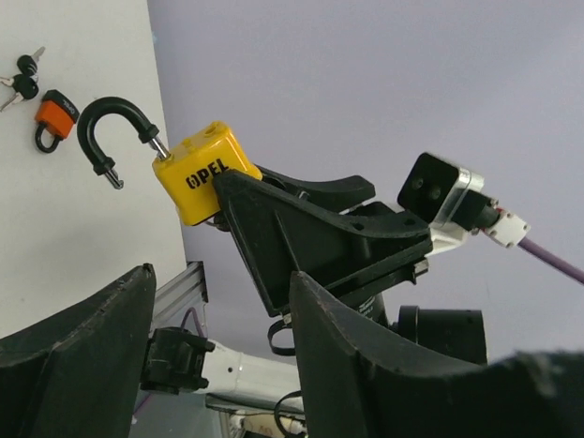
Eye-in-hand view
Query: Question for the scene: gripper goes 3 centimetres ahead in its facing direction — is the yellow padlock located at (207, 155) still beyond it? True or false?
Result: True.
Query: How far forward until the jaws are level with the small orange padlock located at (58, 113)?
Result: Along the tool axis, the small orange padlock located at (58, 113) sits beyond the tool tip by 32.9 centimetres.
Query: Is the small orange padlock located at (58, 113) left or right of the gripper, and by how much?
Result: The lateral offset of the small orange padlock located at (58, 113) from the gripper fingertips is 20.8 centimetres to the left.
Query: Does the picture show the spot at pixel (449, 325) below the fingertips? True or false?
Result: True.
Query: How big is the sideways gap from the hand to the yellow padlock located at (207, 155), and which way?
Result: With respect to the gripper tips, the lateral displacement of the yellow padlock located at (207, 155) is 0.8 centimetres to the left.
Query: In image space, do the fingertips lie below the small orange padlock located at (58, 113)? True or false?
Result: True.
